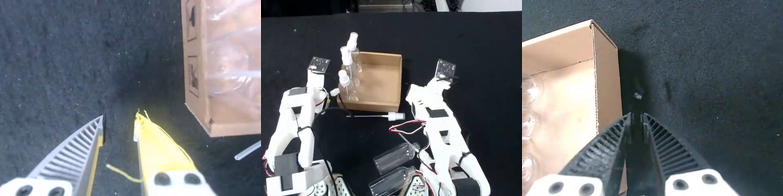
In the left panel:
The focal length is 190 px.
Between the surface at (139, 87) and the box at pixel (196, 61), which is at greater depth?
The surface at (139, 87) is farther.
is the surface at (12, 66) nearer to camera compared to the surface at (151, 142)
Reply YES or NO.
NO
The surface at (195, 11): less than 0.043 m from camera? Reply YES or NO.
NO
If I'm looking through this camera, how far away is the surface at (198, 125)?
Close to 0.147 m.
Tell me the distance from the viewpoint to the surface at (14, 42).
0.152 m.
